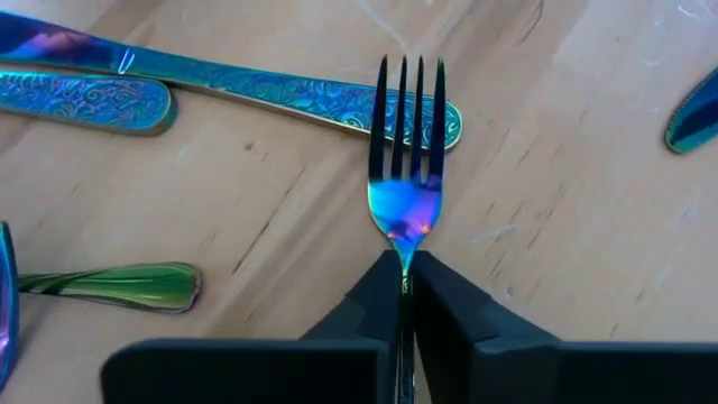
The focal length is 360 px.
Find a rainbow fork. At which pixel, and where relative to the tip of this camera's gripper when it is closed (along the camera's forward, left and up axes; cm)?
(406,191), offset (-0.2, -0.3, 2.3)

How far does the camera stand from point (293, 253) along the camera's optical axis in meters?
0.11

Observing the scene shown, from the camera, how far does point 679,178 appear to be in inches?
4.35

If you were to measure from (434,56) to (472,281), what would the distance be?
7.3 centimetres

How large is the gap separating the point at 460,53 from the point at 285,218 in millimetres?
79

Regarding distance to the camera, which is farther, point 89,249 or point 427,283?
point 89,249

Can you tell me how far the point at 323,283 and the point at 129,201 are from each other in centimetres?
6.5

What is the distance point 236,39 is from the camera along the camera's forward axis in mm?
122

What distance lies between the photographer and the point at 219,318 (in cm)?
10.2

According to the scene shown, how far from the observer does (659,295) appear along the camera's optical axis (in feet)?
0.34

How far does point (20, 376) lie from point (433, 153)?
0.431 feet

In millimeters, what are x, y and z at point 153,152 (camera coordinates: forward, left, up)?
(113, 66, 17)

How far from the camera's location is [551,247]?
106mm

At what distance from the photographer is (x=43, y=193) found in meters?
0.11

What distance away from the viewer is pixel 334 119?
112 mm

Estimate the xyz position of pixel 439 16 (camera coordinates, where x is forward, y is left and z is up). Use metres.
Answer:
(0.123, -0.026, 0.065)

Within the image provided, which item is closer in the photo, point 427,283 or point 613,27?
point 427,283
